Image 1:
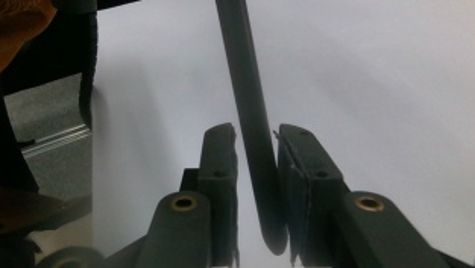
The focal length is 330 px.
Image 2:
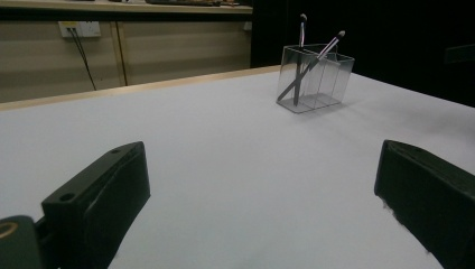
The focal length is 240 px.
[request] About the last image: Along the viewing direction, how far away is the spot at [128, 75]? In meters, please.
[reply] 1.461
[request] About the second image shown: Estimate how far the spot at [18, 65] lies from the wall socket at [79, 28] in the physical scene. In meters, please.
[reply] 0.317
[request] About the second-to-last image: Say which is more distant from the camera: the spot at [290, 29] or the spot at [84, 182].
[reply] spot at [84, 182]
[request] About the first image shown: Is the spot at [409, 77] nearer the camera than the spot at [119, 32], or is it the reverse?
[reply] spot at [409, 77]
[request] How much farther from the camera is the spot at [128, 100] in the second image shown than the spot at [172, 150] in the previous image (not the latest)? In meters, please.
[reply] 0.172
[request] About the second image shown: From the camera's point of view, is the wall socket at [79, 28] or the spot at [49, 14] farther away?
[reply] wall socket at [79, 28]
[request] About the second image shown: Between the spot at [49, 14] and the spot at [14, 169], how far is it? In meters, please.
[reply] 0.858
